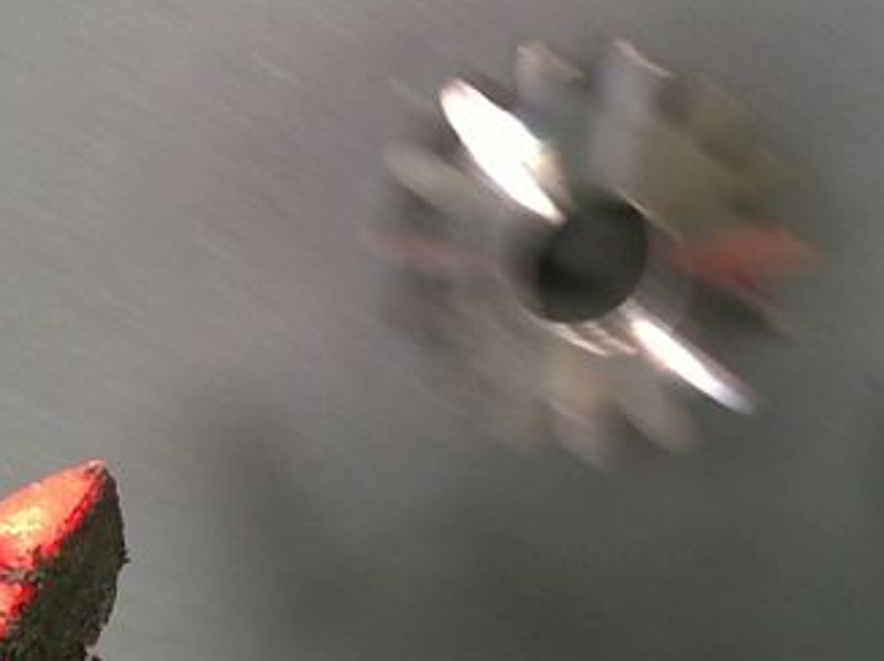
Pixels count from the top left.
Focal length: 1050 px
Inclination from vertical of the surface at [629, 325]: 86°
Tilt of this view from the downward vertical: 18°
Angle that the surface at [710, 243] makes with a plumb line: 71°
